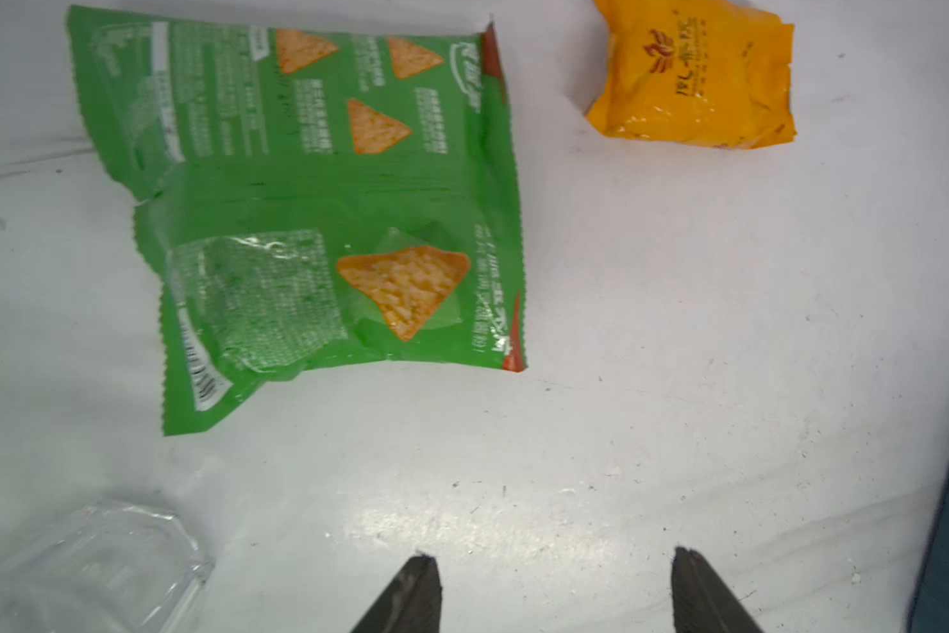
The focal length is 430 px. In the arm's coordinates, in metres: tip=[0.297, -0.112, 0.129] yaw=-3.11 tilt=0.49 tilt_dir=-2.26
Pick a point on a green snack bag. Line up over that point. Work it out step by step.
Green snack bag: at (311, 160)
Going straight down, the gripper lands at: (456, 413)
Error right in the picture ≈ -0.049 m
Error up in the picture ≈ 0.094 m
Picture right, in the arm's axes = (cos(yaw), sin(yaw)) = (cos(-3.11), sin(-3.11)) = (-1.000, -0.032)
Picture up, in the arm's axes = (-sin(yaw), cos(yaw)) = (0.032, -1.000)
Move = error right · picture right + error up · picture up = -0.049 · (-1.000, -0.032) + 0.094 · (0.032, -1.000) = (0.052, -0.092) m
New position = tip + move = (0.297, -0.112) + (0.052, -0.092) = (0.349, -0.204) m
Length of the move = √(0.052² + (-0.092)²) = 0.106 m
Lined up to begin with (within 0.02 m)? 0.106 ≥ 0.02, so no
